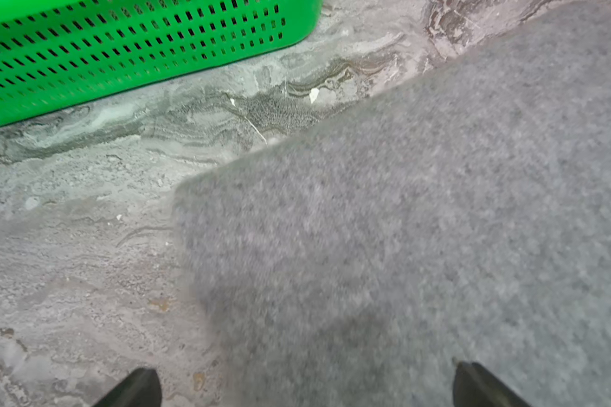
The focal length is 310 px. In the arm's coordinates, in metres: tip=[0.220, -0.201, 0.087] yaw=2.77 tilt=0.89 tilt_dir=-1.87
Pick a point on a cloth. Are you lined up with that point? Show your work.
Cloth: pixel (449, 226)
Where the gripper would land if lowered straight down: (321, 361)
Error right in the picture ≈ 0.076 m
Error up in the picture ≈ 0.066 m
Picture right, in the arm's axes = (cos(yaw), sin(yaw)) = (cos(2.77), sin(2.77)) = (-0.932, 0.363)
Picture up, in the arm's axes = (-sin(yaw), cos(yaw)) = (-0.363, -0.932)
Move = error right × picture right + error up × picture up = 0.076 × (-0.932, 0.363) + 0.066 × (-0.363, -0.932) = (-0.095, -0.034) m
New position = tip + move = (0.220, -0.201) + (-0.095, -0.034) = (0.125, -0.235) m
Distance to move = √((-0.095)² + (-0.034)²) = 0.101 m
Lined up (within 0.02 m)? 0.101 ≥ 0.02, so no
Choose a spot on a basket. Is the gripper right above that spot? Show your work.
Basket: pixel (43, 45)
Where the gripper would land if lowered straight down: (321, 361)
Error right in the picture ≈ -0.155 m
Error up in the picture ≈ 0.158 m
Picture right, in the arm's axes = (cos(yaw), sin(yaw)) = (cos(2.77), sin(2.77)) = (-0.932, 0.363)
Picture up, in the arm's axes = (-sin(yaw), cos(yaw)) = (-0.363, -0.932)
Move = error right × picture right + error up × picture up = -0.155 × (-0.932, 0.363) + 0.158 × (-0.363, -0.932) = (0.087, -0.204) m
New position = tip + move = (0.220, -0.201) + (0.087, -0.204) = (0.307, -0.405) m
Distance to move = √(0.087² + (-0.204)²) = 0.222 m
Lined up (within 0.02 m)? 0.222 ≥ 0.02, so no
